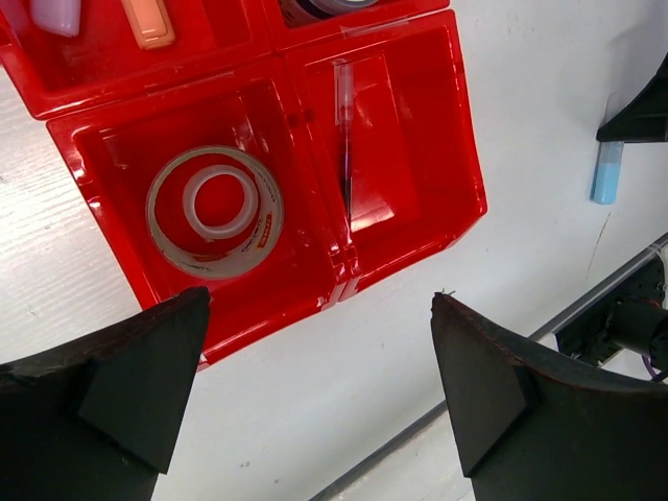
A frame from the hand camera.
How far does the hand need to go straight ahead to be even with the orange highlighter? I need it in centimeters.
17.9 cm.
Sideways, where's the orange highlighter compared to the fingertips? I need it in centimeters.
Left 10.6 cm.
